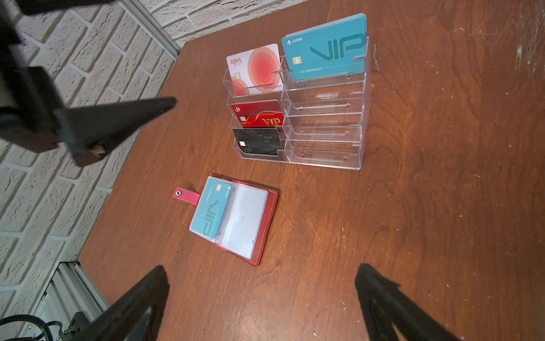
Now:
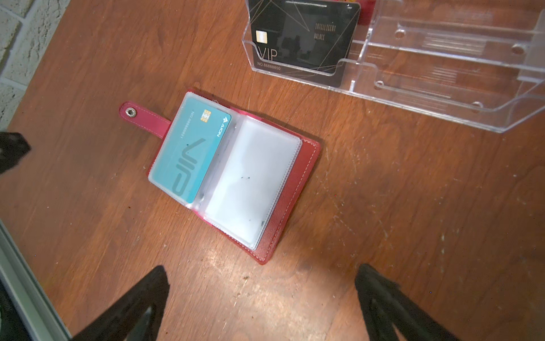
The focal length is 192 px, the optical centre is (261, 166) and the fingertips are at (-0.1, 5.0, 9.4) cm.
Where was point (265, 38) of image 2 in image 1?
[244, 144]
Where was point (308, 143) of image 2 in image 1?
[271, 192]
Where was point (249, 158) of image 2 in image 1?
[242, 206]
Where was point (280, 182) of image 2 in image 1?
[259, 216]
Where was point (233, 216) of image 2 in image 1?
[236, 241]
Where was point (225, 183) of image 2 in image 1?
[231, 223]
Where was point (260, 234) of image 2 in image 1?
[252, 249]
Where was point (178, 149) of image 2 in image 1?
[205, 209]
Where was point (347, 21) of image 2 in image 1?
[275, 134]
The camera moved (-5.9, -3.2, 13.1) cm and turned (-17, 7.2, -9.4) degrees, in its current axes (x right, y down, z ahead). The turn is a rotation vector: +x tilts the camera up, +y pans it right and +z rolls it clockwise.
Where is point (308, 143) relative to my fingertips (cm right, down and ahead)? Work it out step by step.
Same point in image 1: (271, 192)
Lens distortion: small
With the camera's turn undone = (271, 192) rotated by (17, -7.2, 9.4) degrees = (247, 134)
Parallax in x = 247 − 308 = -61 px
Pixels from centre = 247 − 261 = -14 px
Depth = (focal length × move right − pixels from centre × move ahead) ÷ parallax = (192 × (-5.9) − (-14) × 13.1) ÷ (-61) = (-1132.8 − (-183.4)) ÷ (-61) = -949.4 ÷ (-61) = 15.6 cm
Right of the camera ≈ 3.8 cm
Down from the camera ≈ -1.7 cm
Offset = (right, down, depth) − fingertips = (3.8, -1.7, 15.6) − (-0.1, 5.0, 9.4) = (3.9, -6.7, 6.2) cm
Between the fingers? no
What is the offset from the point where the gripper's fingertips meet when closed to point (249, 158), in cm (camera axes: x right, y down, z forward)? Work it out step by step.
Same point in image 1: (242, 206)
Lens distortion: small
With the camera's turn undone = (242, 206) rotated by (17, -7.2, 9.4) degrees = (216, 143)
Parallax in x = 216 − 249 = -33 px
Pixels from centre = 216 − 261 = -45 px
Depth = (focal length × move right − pixels from centre × move ahead) ÷ parallax = (192 × (-5.9) − (-45) × 13.1) ÷ (-33) = (-1132.8 − (-589.5)) ÷ (-33) = -543.3 ÷ (-33) = 16.5 cm
Right of the camera = (x − centre x) × depth ÷ focal length = (249 − 261) × 16.5 ÷ 192 = -1.0 cm
Down from the camera = (y − centre y) × depth ÷ focal length = (158 − 166) × 16.5 ÷ 192 = -0.7 cm
Offset = (right, down, depth) − fingertips = (-1.0, -0.7, 16.5) − (-0.1, 5.0, 9.4) = (-0.9, -5.7, 7.1) cm
Between the fingers? no
